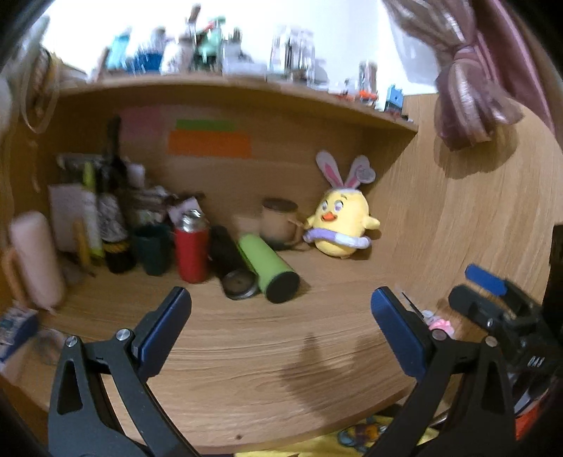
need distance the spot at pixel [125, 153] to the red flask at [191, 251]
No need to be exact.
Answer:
Around 33 centimeters.
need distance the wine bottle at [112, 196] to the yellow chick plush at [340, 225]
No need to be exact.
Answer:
Around 48 centimeters.
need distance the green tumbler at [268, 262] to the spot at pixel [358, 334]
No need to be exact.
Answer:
Around 20 centimeters.
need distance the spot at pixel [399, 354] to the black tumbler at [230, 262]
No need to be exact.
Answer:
Around 32 centimeters.
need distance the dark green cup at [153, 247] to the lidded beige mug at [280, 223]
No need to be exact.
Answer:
Around 29 centimeters.
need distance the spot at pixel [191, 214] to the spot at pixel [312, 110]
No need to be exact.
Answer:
Around 32 centimeters.
